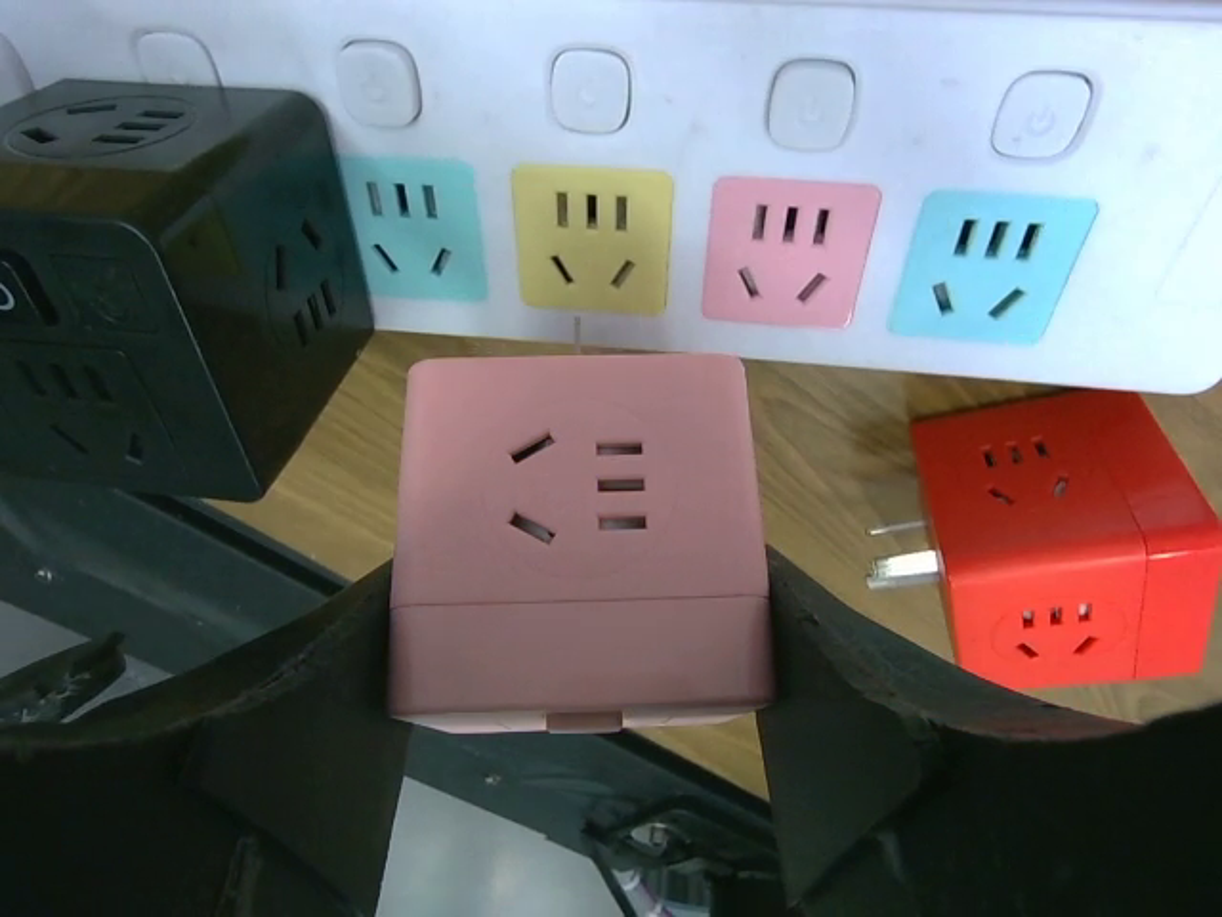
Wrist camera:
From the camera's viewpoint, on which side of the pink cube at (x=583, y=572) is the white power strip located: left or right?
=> Right.
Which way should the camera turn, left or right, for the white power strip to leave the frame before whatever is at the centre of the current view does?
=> Left.
